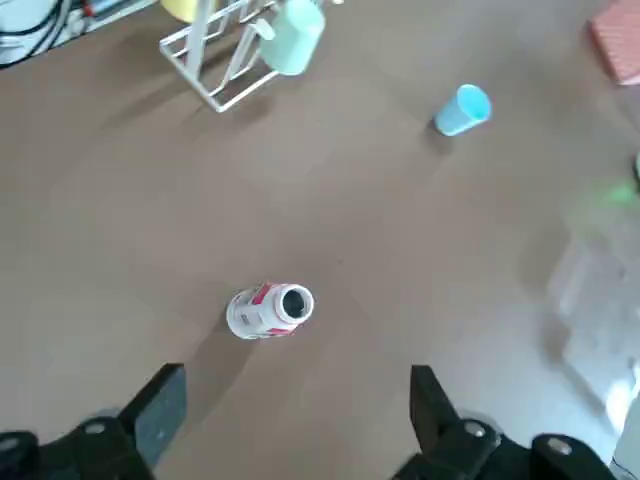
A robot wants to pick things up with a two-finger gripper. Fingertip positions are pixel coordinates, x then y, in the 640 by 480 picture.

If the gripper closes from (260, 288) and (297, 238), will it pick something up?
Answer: No

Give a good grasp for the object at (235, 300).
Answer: [[261, 335], [302, 279]]

